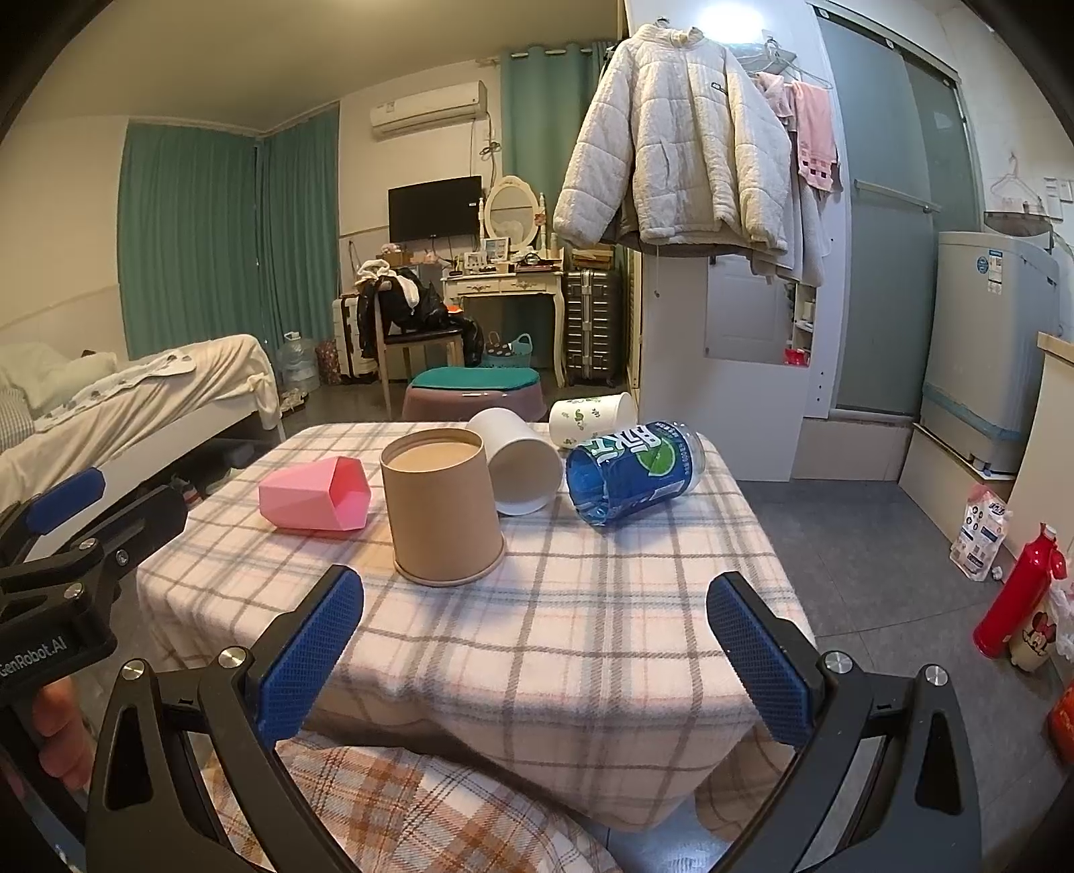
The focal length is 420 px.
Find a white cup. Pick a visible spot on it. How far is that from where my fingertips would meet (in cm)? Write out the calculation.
Where the fingertips would meet: pixel (540, 564), depth ~ 12.9 cm
White cup: pixel (579, 420), depth ~ 43.2 cm
Ahead = object depth - fingertip depth = 43.2 - 12.9 = 30.3 cm
Right of the fingertips ~ 4.4 cm
Down from the fingertips ~ -6.9 cm
Distance = sqrt(ahead**2 + right**2 + down**2) = sqrt(30.3**2 + 4.4**2 + (-6.9)**2) = 31.4 cm
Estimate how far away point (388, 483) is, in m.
0.261
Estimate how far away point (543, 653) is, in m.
0.220
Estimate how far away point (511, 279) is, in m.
2.322
